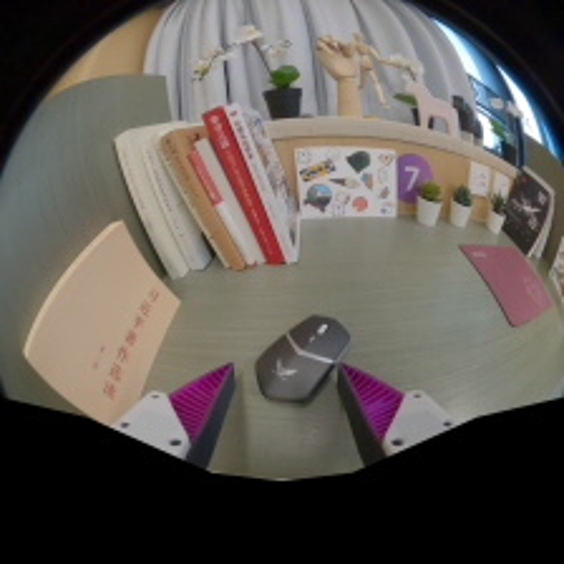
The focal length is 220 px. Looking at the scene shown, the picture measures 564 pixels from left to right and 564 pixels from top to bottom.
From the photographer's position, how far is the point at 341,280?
29.9cm

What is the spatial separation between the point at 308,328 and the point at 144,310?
20.4cm

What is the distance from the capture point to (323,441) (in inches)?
5.86

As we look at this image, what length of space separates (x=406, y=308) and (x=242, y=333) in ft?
0.671

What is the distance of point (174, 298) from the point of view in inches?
11.85

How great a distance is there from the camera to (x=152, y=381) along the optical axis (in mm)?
209

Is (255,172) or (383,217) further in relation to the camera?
(383,217)

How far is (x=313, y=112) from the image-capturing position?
21.40 inches

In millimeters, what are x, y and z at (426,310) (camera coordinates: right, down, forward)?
(183, 38, 234)

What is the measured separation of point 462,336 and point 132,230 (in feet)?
1.552

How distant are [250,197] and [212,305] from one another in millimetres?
155

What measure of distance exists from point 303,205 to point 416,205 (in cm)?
26.7

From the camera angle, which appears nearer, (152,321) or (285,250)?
(152,321)

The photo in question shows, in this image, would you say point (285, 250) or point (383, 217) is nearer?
point (285, 250)

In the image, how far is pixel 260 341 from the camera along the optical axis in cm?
24.2

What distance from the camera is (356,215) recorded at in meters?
0.435

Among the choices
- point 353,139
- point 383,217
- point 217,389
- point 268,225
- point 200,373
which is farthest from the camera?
point 383,217

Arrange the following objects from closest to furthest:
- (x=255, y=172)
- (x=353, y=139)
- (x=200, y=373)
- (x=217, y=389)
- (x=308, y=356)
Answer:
(x=217, y=389) < (x=308, y=356) < (x=200, y=373) < (x=255, y=172) < (x=353, y=139)

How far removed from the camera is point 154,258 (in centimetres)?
32.7

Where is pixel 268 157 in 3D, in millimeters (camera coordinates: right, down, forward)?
(-21, -186, 294)

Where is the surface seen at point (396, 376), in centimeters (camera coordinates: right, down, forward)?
(11.3, 9.5, 18.3)

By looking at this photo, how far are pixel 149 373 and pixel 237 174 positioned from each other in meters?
0.272

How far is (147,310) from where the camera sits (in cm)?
24.5
